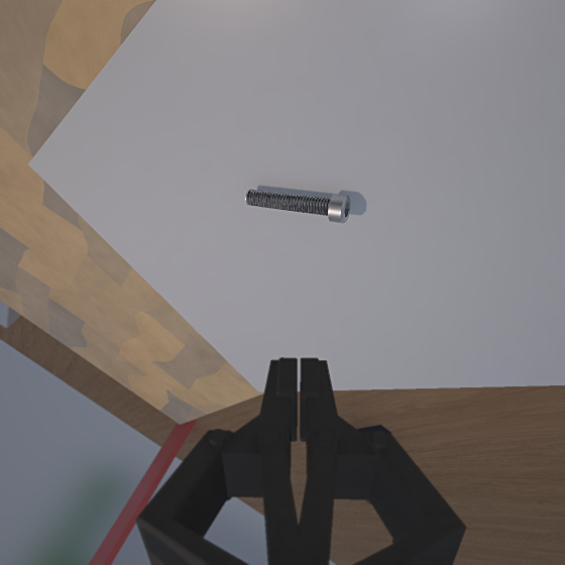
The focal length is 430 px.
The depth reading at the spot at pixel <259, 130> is 27.6 cm.
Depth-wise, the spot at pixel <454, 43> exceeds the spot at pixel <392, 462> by 8.8 cm.
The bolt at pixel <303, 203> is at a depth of 28.7 cm.
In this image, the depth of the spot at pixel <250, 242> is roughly 35.7 cm.
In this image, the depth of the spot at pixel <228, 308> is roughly 44.5 cm.
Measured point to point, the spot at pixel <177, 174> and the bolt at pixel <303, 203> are 11.3 cm apart.
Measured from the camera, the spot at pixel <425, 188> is 25.6 cm away.
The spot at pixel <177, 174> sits 33.6 cm from the camera.
